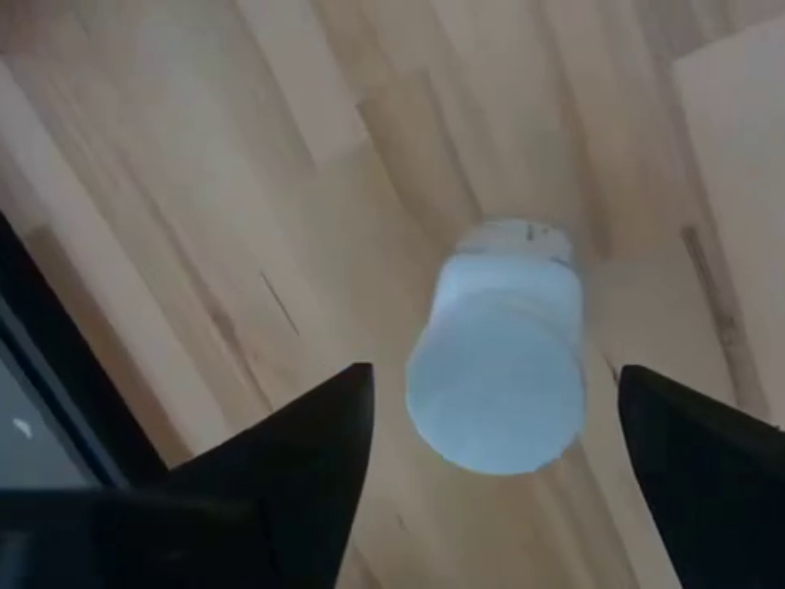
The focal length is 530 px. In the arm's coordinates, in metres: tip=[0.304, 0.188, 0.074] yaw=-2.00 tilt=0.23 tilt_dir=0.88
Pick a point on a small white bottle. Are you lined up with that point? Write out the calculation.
Small white bottle: at (497, 368)
Spot straight below the gripper: (514, 371)
Gap right in the image ≈ -0.004 m
Gap up in the image ≈ 0.001 m
Image right, in the arm's axes = (cos(yaw), sin(yaw)) = (cos(-2.00), sin(-2.00)) = (-0.416, -0.909)
Image up, in the arm's axes = (-sin(yaw), cos(yaw)) = (0.909, -0.416)
Move = gap right · image right + gap up · image up = -0.004 · (-0.416, -0.909) + 0.001 · (0.909, -0.416) = (0.003, 0.003) m
New position = tip + move = (0.304, 0.188) + (0.003, 0.003) = (0.307, 0.191) m
Distance to move = √(0.003² + 0.003²) = 0.004 m
Lined up (within 0.02 m)? 0.004 < 0.02, so yes
